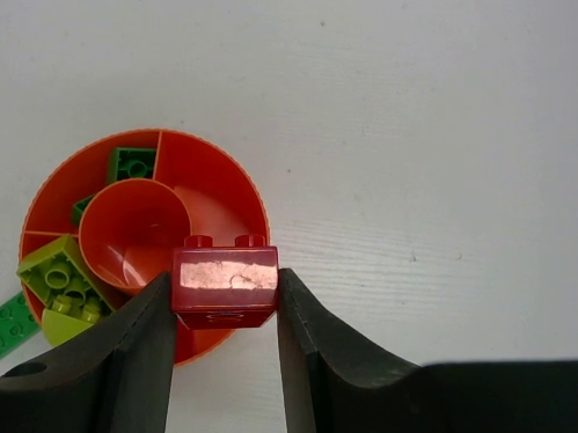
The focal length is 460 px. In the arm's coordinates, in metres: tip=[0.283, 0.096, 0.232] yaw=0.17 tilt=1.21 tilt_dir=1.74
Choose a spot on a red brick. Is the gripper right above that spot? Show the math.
Red brick: pixel (225, 281)
Spot straight below the gripper: (228, 280)
Error right in the image ≈ -0.001 m
Error up in the image ≈ -0.004 m
Image right, in the arm's axes = (cos(yaw), sin(yaw)) = (cos(0.17), sin(0.17)) = (0.986, 0.169)
Image up, in the arm's axes = (-sin(yaw), cos(yaw)) = (-0.169, 0.986)
Move = error right × image right + error up × image up = -0.001 × (0.986, 0.169) + (-0.004) × (-0.169, 0.986) = (0.000, -0.004) m
Target = tip + move = (0.283, 0.096) + (0.000, -0.004) = (0.283, 0.092) m
Length of the move = √(0.000² + (-0.004)²) = 0.004 m
Lined up (within 0.02 m)? 0.004 < 0.02, so yes
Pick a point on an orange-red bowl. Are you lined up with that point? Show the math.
Orange-red bowl: pixel (219, 178)
Spot straight below the gripper: (228, 280)
Error right in the image ≈ -0.011 m
Error up in the image ≈ 0.099 m
Image right, in the arm's axes = (cos(yaw), sin(yaw)) = (cos(0.17), sin(0.17)) = (0.986, 0.169)
Image up, in the arm's axes = (-sin(yaw), cos(yaw)) = (-0.169, 0.986)
Move = error right × image right + error up × image up = -0.011 × (0.986, 0.169) + 0.099 × (-0.169, 0.986) = (-0.028, 0.096) m
Target = tip + move = (0.283, 0.096) + (-0.028, 0.096) = (0.255, 0.192) m
Length of the move = √((-0.028)² + 0.096²) = 0.100 m
Lined up (within 0.02 m)? 0.100 ≥ 0.02, so no
